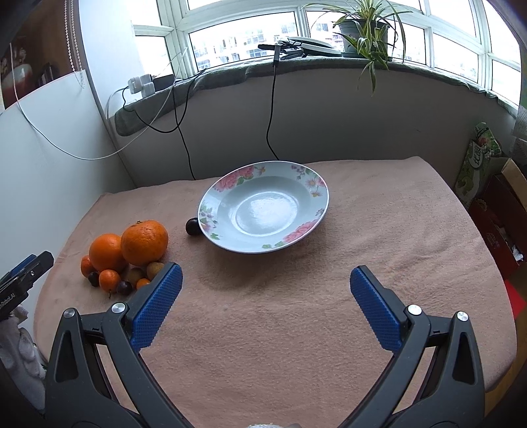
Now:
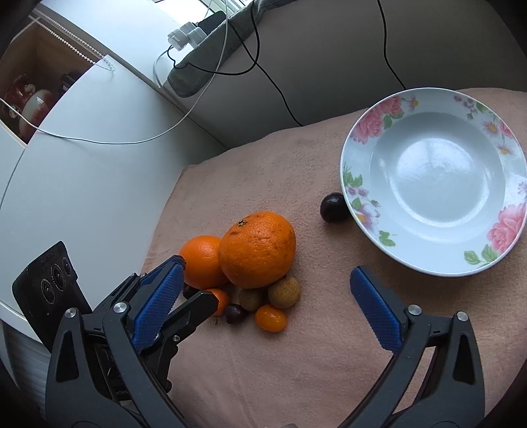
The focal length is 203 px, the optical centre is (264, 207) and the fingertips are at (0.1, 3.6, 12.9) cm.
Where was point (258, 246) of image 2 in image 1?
[145, 232]
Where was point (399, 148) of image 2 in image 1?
[244, 196]
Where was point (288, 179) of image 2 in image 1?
[172, 211]
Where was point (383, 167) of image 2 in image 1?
[228, 206]
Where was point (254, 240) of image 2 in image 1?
[143, 229]
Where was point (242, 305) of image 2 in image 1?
[129, 280]
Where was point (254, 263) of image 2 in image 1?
[141, 241]
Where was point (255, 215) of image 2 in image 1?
[146, 220]
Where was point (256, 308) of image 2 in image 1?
[137, 280]
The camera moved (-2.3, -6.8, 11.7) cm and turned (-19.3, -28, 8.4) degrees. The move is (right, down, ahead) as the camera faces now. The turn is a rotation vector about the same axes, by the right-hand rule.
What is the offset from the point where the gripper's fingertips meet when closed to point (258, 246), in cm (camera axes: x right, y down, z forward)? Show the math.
Same point in image 1: (145, 232)
Lens distortion: too large to triangulate
Depth ≈ 15.0 cm
Right of the camera = (x - centre x) · depth / focal length = (258 - 264) · 15.0 / 203 = -0.4 cm
Down from the camera = (y - centre y) · depth / focal length = (246 - 207) · 15.0 / 203 = 2.9 cm
From the fingertips = (right, down, depth) - fingertips = (-0.4, 2.9, 15.0) - (0.1, 3.6, 12.9) = (-0.5, -0.7, 2.1) cm
Is that point where the fingertips would close? no
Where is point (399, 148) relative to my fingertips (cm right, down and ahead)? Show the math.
Same point in image 1: (244, 196)
Lens distortion: too large to triangulate
Depth ≈ 15.7 cm
Right of the camera ≈ 12.9 cm
Down from the camera ≈ -5.7 cm
From the fingertips = (right, down, depth) - fingertips = (12.9, -5.7, 15.7) - (0.1, 3.6, 12.9) = (12.8, -9.3, 2.8) cm
Is that point where the fingertips would close? no
